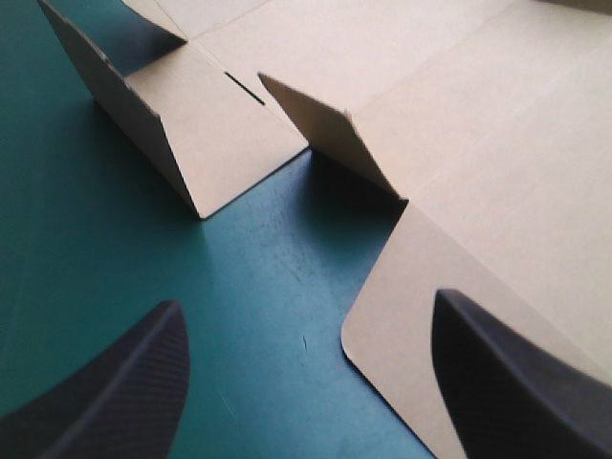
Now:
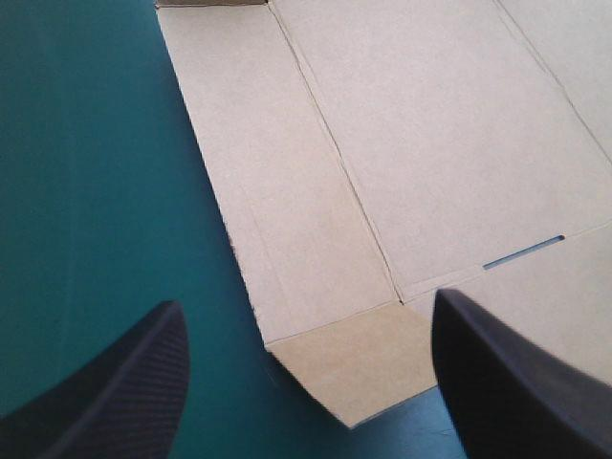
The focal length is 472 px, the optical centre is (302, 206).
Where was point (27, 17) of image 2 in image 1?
[16, 73]
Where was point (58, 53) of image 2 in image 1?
[41, 100]
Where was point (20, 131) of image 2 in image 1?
out of view
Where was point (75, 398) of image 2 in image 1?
on the gripper
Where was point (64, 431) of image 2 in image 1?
on the gripper
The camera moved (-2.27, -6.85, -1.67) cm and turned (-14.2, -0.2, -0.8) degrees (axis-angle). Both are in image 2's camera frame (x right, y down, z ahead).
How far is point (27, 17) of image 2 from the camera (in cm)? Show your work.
Match in image 1: (16, 73)
Lens distortion: small
With the camera's turn undone = (16, 73) rotated by (14.2, 0.2, 0.8) degrees = (-11, -70)
Shift in y = -70 - 17 = -87 px
Pixels from centre = -70 - 206 = -276 px
Depth = (focal length * move down - pixels from centre * move ahead) / shift = (472 * (-6.85) - (-276) * (-1.67)) / (-87) = (-3233.2 - 460.92) / (-87) = -3694.12 / (-87) = 42.5 cm
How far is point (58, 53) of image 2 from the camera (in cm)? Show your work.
Match in image 1: (41, 100)
Lens distortion: small
With the camera's turn undone = (41, 100) rotated by (14.2, 0.2, 0.8) degrees = (21, -37)
Shift in y = -37 - 53 = -90 px
Pixels from centre = -37 - 206 = -243 px
Depth = (focal length * move down - pixels from centre * move ahead) / shift = (472 * (-6.85) - (-243) * (-1.67)) / (-90) = (-3233.2 - 405.81) / (-90) = -3639.01 / (-90) = 40.4 cm
